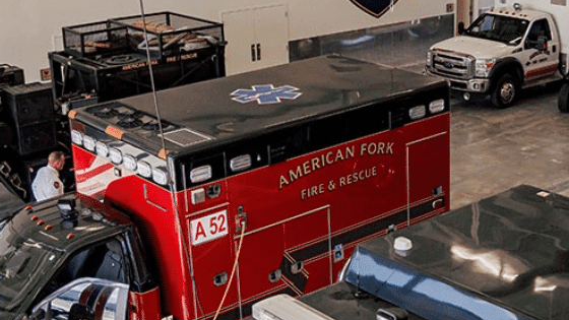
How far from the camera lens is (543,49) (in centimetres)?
1887

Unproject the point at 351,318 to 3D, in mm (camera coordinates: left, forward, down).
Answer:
(-399, 5577, 934)

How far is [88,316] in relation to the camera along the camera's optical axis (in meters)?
8.24

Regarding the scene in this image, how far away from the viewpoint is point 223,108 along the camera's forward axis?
31.5 feet

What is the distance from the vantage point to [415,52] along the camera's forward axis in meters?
22.4

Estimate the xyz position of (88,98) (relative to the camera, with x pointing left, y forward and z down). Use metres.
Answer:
(2.77, 13.85, -0.90)

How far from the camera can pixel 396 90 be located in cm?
996

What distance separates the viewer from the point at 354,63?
36.9 ft

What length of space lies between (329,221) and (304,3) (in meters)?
11.6

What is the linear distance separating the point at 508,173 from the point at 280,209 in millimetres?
6511

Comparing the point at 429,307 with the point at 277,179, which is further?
the point at 277,179

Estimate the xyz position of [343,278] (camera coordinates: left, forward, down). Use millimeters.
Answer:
(-400, 6255, 786)

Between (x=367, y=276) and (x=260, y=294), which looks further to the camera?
(x=260, y=294)

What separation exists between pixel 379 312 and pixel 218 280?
3868mm

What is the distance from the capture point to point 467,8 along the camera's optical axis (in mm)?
23326

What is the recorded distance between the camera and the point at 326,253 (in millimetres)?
9645

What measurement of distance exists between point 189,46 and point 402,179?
5.76 m

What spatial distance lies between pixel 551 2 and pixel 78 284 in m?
13.7

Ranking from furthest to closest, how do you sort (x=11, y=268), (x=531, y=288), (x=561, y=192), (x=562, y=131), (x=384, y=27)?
(x=384, y=27), (x=562, y=131), (x=561, y=192), (x=11, y=268), (x=531, y=288)

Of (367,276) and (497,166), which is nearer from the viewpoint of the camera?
(367,276)

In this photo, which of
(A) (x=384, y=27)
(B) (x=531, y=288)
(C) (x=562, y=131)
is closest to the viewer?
(B) (x=531, y=288)

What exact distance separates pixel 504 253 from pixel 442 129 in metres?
4.62

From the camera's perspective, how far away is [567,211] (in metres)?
6.46
